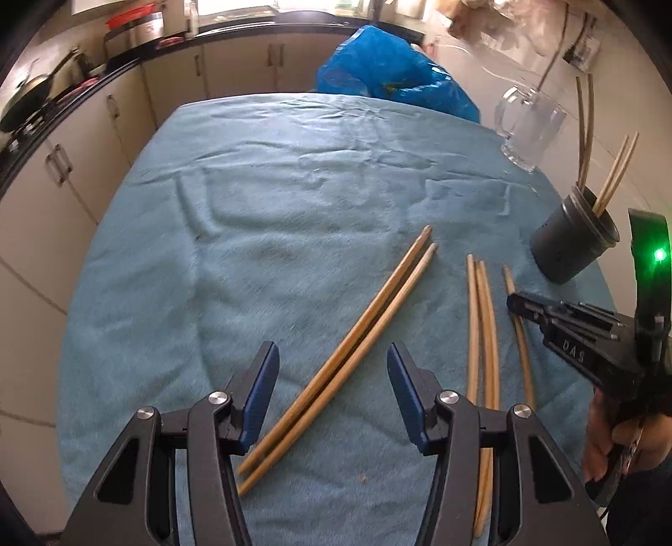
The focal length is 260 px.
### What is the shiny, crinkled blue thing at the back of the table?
a plastic bag

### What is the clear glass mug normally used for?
holding drinks

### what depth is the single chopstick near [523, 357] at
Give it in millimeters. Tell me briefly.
The estimated depth of the single chopstick near [523, 357] from the camera is 172 millimeters.

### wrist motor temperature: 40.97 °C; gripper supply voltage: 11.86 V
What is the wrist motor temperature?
40.97 °C

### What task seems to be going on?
sorting sticks into a cup

